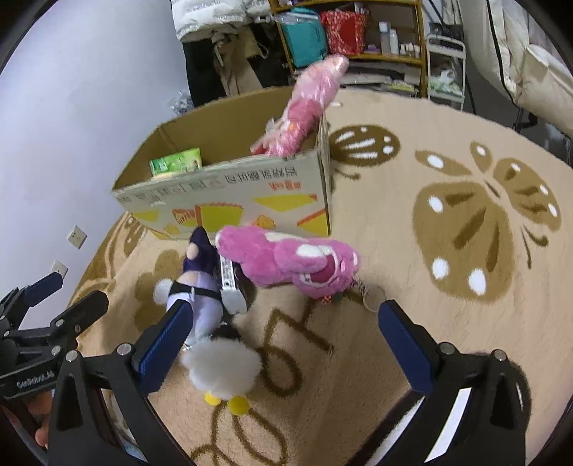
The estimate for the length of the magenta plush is 12 cm.
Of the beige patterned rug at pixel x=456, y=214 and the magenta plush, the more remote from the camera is the beige patterned rug.
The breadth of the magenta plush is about 4 cm.
